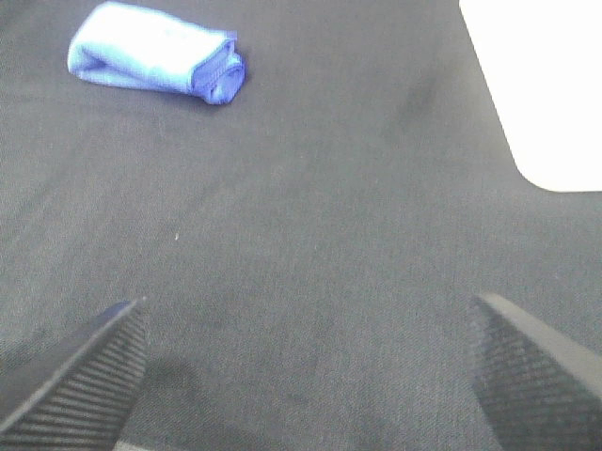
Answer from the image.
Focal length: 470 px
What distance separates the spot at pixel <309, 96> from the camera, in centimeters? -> It's roughly 48.1cm from the lens.
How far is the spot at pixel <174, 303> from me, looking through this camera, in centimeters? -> The camera is 36.2cm from the spot at pixel <174, 303>.
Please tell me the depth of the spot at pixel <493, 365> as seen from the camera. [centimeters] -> 10.6cm or so.
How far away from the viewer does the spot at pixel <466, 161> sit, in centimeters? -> The spot at pixel <466, 161> sits about 43.1cm away.
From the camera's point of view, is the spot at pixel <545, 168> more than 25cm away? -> Yes
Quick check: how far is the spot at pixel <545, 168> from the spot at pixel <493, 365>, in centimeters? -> Roughly 37.0cm in a straight line.
